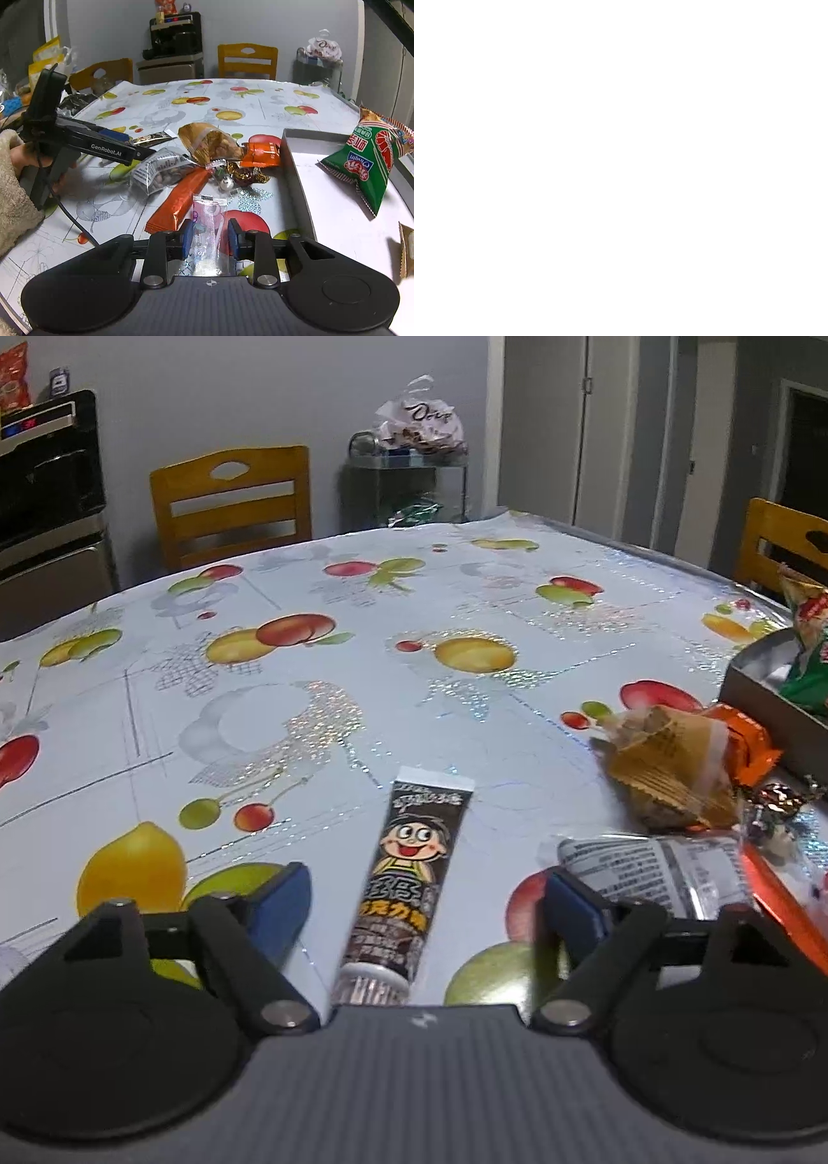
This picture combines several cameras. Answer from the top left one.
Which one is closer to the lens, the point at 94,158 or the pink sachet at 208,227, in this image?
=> It's the pink sachet at 208,227.
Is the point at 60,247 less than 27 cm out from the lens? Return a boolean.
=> true
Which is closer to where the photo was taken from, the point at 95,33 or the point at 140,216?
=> The point at 140,216 is nearer the lens.
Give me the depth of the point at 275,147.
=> Estimated at 24.2 cm.
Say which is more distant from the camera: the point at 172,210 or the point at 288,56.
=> The point at 288,56, I'd say.
